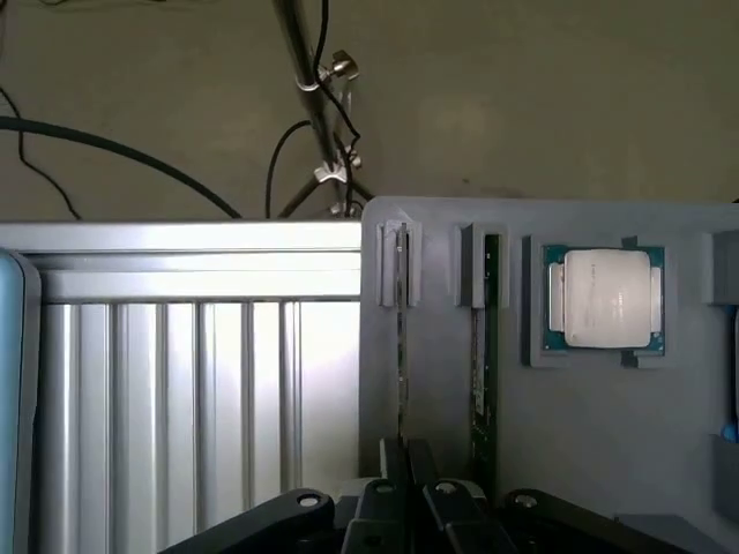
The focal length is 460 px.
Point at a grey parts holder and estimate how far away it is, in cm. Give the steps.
Position in the image: (606, 435)
Opposite edges: (361, 369), (726, 377)
Span in pixels = √((726 - 361)² + (377 - 369)²) = 365 px
Actual span ≈ 16.9 cm
Depth = focal length × actual span / span in pixels = 460 × 16.9 / 365 = 21.3 cm
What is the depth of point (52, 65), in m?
1.057
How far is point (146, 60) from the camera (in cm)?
106.3
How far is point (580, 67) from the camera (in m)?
1.092
